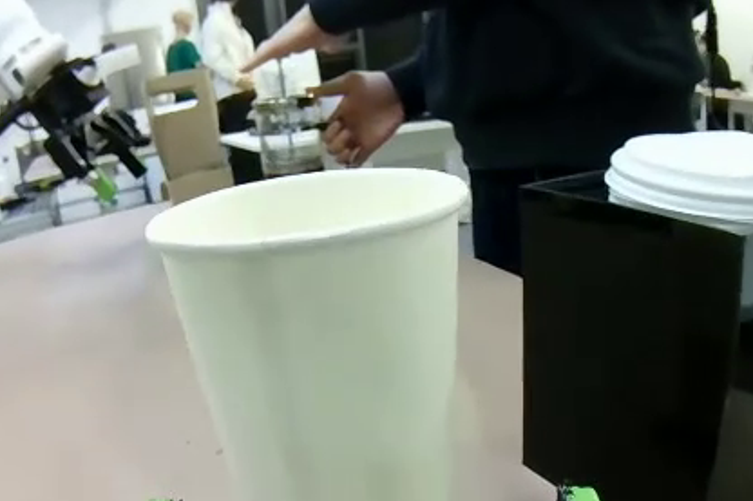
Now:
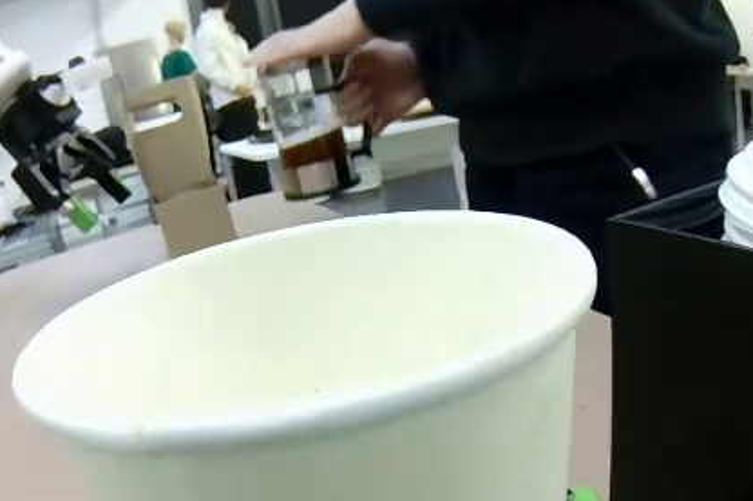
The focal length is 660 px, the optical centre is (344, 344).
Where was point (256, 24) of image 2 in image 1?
[262, 19]
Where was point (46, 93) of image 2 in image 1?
[80, 73]
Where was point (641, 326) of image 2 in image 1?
[548, 263]
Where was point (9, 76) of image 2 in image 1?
[48, 56]
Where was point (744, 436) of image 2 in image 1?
[617, 338]
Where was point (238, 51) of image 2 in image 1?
[242, 45]
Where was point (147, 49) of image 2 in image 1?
[153, 37]
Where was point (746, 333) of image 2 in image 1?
[614, 263]
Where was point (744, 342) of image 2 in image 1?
[613, 270]
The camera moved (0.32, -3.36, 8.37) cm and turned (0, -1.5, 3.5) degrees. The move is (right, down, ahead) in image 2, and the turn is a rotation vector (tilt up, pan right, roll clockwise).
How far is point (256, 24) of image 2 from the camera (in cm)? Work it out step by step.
Same point in image 1: (262, 19)
Lens distortion: too large to triangulate
Depth ≈ 626.0 cm
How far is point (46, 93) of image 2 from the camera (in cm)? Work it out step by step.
Same point in image 1: (80, 73)
Lens distortion: too large to triangulate
Depth ≈ 60.9 cm
